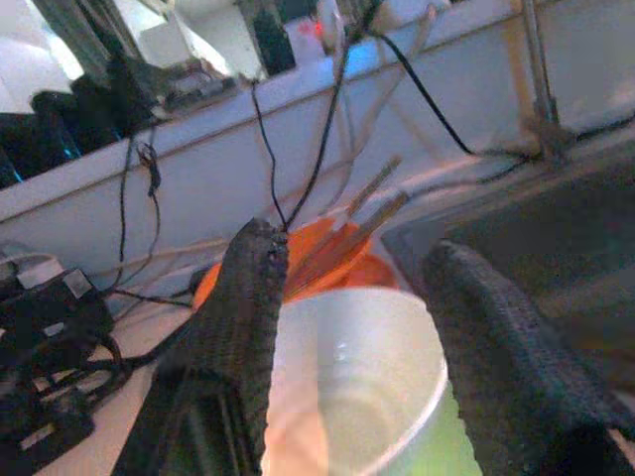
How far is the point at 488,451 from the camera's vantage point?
71mm

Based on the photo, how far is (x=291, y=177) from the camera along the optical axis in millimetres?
538

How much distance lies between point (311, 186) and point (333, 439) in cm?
35.3

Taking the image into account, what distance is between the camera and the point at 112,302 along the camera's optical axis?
57.1 centimetres

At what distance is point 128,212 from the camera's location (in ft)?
1.802

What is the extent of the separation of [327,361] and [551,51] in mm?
532

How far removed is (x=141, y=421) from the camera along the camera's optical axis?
0.059m

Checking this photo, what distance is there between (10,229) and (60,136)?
148mm

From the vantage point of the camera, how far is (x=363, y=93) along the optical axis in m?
0.508

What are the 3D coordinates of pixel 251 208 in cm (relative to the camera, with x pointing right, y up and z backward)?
(-9.5, 5.0, -55.2)

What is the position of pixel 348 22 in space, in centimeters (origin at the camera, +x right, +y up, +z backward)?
(3.7, 28.4, -50.2)

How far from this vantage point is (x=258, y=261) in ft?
0.284

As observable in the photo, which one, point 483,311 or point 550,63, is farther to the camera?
point 550,63

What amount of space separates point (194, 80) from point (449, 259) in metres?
0.473

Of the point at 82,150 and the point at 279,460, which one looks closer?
the point at 279,460

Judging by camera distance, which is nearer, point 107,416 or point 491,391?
point 491,391

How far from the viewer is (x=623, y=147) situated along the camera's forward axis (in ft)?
1.665

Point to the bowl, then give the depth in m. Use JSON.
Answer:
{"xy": [357, 377], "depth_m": 0.252}
